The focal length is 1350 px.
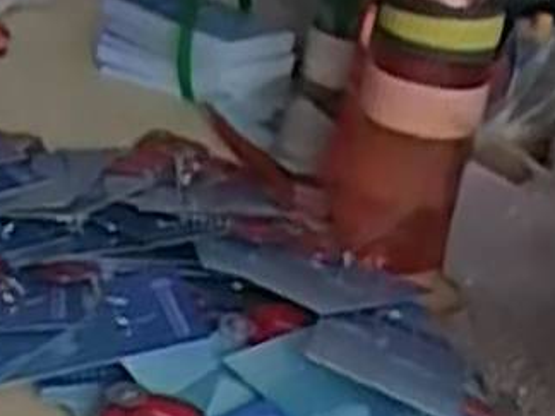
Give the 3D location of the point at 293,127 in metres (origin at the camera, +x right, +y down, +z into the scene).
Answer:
(0.013, -0.063, 1.058)

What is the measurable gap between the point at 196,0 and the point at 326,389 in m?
0.44

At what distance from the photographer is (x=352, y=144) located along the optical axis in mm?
815

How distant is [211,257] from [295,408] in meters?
0.15

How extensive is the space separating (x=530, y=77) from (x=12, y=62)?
0.41m

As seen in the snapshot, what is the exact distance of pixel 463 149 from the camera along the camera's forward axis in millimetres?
767

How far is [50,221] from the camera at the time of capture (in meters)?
0.77

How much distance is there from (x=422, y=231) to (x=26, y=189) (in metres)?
0.24

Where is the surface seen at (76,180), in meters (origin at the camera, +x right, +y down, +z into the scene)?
(-0.119, -0.016, 0.798)

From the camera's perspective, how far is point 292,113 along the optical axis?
104.8cm

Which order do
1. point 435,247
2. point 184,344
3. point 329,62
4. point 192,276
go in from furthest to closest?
point 329,62 → point 435,247 → point 192,276 → point 184,344

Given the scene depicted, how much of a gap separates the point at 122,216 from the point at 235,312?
0.379 ft

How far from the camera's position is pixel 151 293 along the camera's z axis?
2.296 ft

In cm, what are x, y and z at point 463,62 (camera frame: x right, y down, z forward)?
(10.4, -8.2, 76.7)

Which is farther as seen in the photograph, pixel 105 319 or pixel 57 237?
pixel 57 237

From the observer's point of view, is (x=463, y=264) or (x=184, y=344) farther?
(x=463, y=264)

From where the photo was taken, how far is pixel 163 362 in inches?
25.31

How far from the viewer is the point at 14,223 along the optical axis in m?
0.76

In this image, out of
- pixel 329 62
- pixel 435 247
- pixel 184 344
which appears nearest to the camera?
pixel 184 344

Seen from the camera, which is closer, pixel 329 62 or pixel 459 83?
pixel 459 83

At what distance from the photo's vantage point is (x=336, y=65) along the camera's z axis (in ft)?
3.44

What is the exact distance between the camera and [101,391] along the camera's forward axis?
627mm

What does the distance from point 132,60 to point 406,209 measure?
1.063ft
